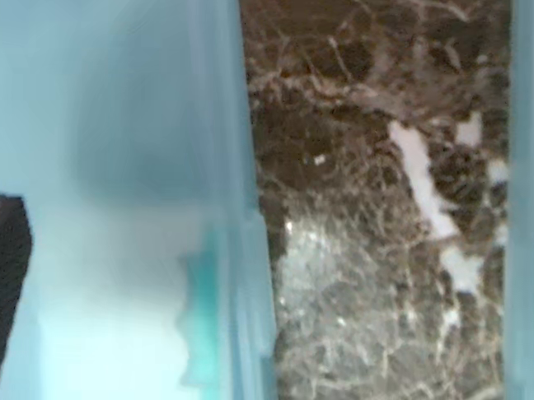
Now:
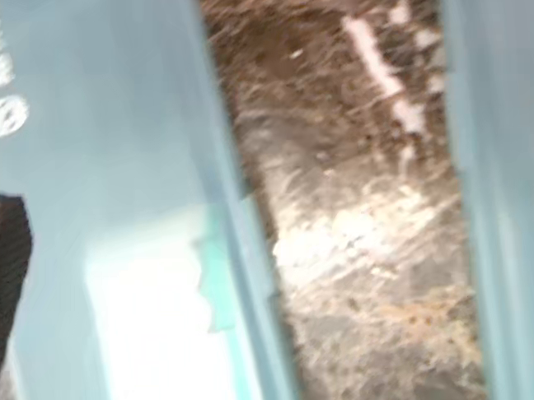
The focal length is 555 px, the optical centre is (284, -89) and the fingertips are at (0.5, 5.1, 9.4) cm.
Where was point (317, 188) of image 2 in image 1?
[324, 337]
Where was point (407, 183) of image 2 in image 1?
[445, 357]
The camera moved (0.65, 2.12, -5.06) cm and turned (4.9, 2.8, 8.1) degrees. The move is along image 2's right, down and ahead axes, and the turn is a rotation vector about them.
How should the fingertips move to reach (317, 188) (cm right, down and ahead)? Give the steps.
Match in image 1: (324, 337)
Lens distortion: small
With the camera's turn undone = (324, 337) rotated by (-4.9, -2.8, -8.1) degrees = (366, 406)
Shift in y = 406 - 188 = 218 px
Pixels from centre = 406 - (-89) = 495 px
Depth = (focal length * move down - pixels from centre * move ahead) / shift = (555 * 2.12 - 495 * (-5.06)) / 218 = (1176.6 - (-2504.7)) / 218 = 3681.3 / 218 = 16.9 cm
Right of the camera: about 1.0 cm
Down from the camera: about 7.9 cm
Offset = (right, down, depth) - fingertips = (1.0, 7.9, 16.9) - (0.5, 5.1, 9.4) = (0.5, 2.8, 7.5) cm
Between the fingers? no
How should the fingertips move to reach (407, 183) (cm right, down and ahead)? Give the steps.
Match in image 1: (445, 357)
Lens distortion: small
With the camera's turn undone = (445, 357) rotated by (-4.9, -2.8, -8.1) degrees = (495, 405)
Shift in y = 405 - 183 = 222 px
Pixels from centre = 405 - (-89) = 494 px
Depth = (focal length * move down - pixels from centre * move ahead) / shift = (555 * 2.12 - 494 * (-5.06)) / 222 = (1176.6 - (-2499.64)) / 222 = 3676.24 / 222 = 16.6 cm
Right of the camera: about 3.7 cm
Down from the camera: about 7.6 cm
Offset = (right, down, depth) - fingertips = (3.7, 7.6, 16.6) - (0.5, 5.1, 9.4) = (3.2, 2.5, 7.2) cm
Between the fingers? no
